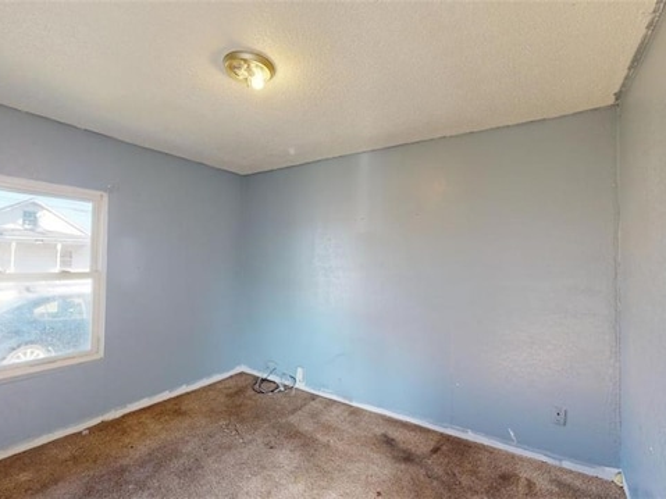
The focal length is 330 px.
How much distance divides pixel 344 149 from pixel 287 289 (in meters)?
1.53

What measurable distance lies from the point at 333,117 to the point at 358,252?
1.19m

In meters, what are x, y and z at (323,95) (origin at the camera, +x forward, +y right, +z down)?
(1.97, -0.05, -0.92)

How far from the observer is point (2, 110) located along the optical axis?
221 cm

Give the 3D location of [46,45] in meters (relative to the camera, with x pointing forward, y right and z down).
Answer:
(1.56, -1.31, -0.94)

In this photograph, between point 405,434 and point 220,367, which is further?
point 220,367

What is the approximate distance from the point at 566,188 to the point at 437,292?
1.10 m

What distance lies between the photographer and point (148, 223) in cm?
300

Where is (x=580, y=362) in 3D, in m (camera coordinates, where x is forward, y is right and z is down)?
(2.01, 1.54, 0.70)

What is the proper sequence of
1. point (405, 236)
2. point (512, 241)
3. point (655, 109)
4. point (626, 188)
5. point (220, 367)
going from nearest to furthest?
point (655, 109), point (626, 188), point (512, 241), point (405, 236), point (220, 367)

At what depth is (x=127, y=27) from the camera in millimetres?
1432

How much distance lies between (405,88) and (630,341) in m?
1.81

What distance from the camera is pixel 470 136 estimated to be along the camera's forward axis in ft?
7.98

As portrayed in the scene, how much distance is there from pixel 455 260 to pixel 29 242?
9.89 feet

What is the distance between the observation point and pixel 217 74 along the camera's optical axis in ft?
5.81

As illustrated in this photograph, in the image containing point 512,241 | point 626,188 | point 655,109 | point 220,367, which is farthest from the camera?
point 220,367

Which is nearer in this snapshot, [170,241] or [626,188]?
[626,188]

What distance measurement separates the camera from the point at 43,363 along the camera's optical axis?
7.85 feet

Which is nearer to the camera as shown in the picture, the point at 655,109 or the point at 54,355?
the point at 655,109

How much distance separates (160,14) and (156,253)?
2.17 m

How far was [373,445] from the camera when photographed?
92.2 inches

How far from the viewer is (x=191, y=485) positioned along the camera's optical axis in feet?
6.47

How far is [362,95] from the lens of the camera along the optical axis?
1953 millimetres
